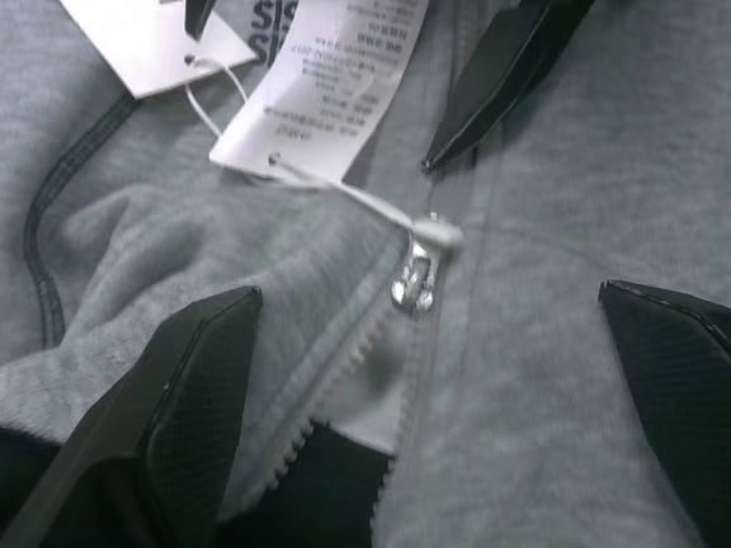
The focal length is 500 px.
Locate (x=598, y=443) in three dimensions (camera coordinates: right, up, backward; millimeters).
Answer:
(42, -31, -89)

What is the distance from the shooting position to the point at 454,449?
0.104m

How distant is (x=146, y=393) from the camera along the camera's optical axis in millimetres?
64

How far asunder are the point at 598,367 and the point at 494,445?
2.7 centimetres

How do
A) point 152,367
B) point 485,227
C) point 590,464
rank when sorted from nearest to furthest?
point 152,367
point 590,464
point 485,227

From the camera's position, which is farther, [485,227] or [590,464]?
[485,227]

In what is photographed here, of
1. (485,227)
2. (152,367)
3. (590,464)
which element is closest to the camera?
(152,367)

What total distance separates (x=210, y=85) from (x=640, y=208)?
11.8 centimetres

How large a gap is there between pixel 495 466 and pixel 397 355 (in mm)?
30

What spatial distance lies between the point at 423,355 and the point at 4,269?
93 mm

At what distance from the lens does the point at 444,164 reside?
0.401ft

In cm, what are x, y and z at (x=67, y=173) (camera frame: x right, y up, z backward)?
(-7.4, 2.5, -12.5)

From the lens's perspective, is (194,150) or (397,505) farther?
(194,150)

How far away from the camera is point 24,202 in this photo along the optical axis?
115 mm

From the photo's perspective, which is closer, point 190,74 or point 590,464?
point 590,464

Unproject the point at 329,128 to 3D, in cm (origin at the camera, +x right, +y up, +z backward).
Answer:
(-1.0, 3.9, -13.4)

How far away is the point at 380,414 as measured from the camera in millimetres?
111

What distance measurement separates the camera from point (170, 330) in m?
0.075

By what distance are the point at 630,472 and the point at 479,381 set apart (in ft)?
0.110

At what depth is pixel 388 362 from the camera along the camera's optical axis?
0.110m

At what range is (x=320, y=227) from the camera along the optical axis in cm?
11.6

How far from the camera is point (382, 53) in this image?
138 mm

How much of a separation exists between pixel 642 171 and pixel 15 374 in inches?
5.24
